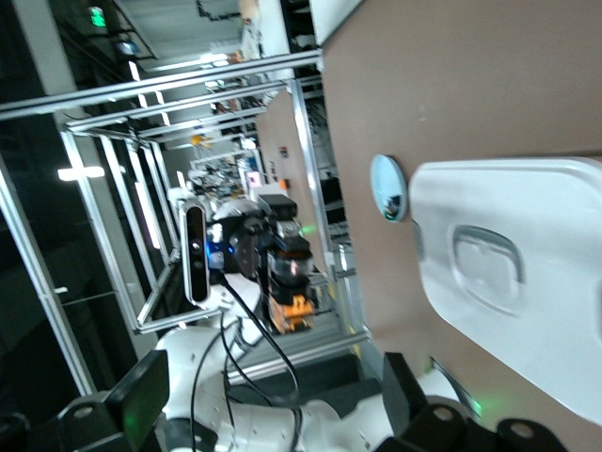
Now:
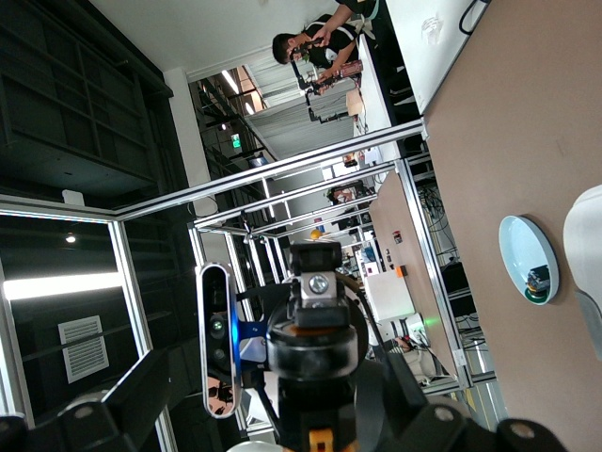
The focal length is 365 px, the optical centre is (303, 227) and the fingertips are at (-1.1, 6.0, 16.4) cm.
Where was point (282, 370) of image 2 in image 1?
[279, 271]
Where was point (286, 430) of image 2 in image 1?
[282, 297]
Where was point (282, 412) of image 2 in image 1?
[277, 290]
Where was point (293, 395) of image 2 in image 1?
[285, 281]
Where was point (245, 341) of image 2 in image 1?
[210, 255]
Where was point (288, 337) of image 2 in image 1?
[280, 256]
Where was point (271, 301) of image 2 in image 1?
[229, 228]
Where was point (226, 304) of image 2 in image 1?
[201, 232]
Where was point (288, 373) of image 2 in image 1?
[280, 272]
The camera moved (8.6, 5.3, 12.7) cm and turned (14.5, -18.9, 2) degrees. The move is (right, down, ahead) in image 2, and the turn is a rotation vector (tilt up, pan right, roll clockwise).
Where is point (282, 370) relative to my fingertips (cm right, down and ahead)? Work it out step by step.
Same point in image 1: (279, 271)
Lens distortion: small
Corrected for the turn = (279, 271) rotated by (-14.5, 18.9, -2) degrees = (409, 373)
Parallax in x = 409 − 282 = 127 px
Pixels from centre = 409 − 303 = 106 px
Depth = (focal length × move right − pixels from centre × move ahead) ÷ parallax = (365 × 8.6 − 106 × 12.7) ÷ 127 = (3139 − 1346.2) ÷ 127 = 1792.8 ÷ 127 = 14.1 cm
Right of the camera = (x − centre x) × depth ÷ focal length = (282 − 303) × 14.1 ÷ 365 = -0.8 cm
Down from the camera = (y − centre y) × depth ÷ focal length = (370 − 227) × 14.1 ÷ 365 = 5.5 cm
Offset = (right, down, depth) − fingertips = (-0.8, 5.5, 14.1) − (-1.1, 6.0, 16.4) = (0.3, -0.5, -2.3) cm
Would the fingertips close on that exact spot? yes
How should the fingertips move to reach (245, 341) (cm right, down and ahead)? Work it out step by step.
Same point in image 1: (210, 255)
Lens distortion: small
Corrected for the turn = (210, 255) rotated by (-14.5, 18.9, -2) degrees = (334, 352)
Parallax in x = 334 − 245 = 89 px
Pixels from centre = 334 − 303 = 31 px
Depth = (focal length × move right − pixels from centre × move ahead) ÷ parallax = (365 × 8.6 − 31 × 12.7) ÷ 89 = (3139 − 393.7) ÷ 89 = 2745.3 ÷ 89 = 30.8 cm
Right of the camera = (x − centre x) × depth ÷ focal length = (245 − 303) × 30.8 ÷ 365 = -4.9 cm
Down from the camera = (y − centre y) × depth ÷ focal length = (341 − 227) × 30.8 ÷ 365 = 9.6 cm
Offset = (right, down, depth) − fingertips = (-4.9, 9.6, 30.8) − (-1.1, 6.0, 16.4) = (-3.8, 3.6, 14.4) cm
Would the fingertips close on that exact spot? no
